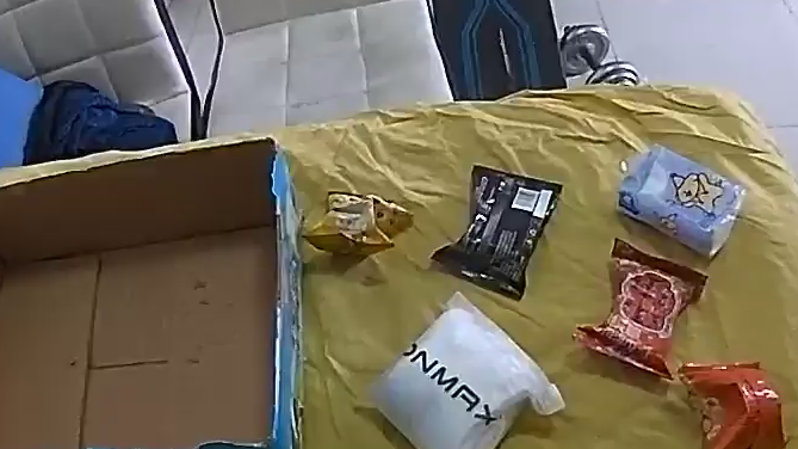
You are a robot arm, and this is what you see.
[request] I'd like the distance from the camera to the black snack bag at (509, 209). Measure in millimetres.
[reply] approximately 655 mm
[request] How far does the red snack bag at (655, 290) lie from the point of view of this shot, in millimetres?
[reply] approximately 590 mm
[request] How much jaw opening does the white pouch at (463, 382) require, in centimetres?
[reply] approximately 10.5 cm
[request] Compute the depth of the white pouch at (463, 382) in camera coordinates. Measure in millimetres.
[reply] approximately 520 mm
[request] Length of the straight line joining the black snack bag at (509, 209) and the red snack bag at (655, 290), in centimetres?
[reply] approximately 15.2 cm
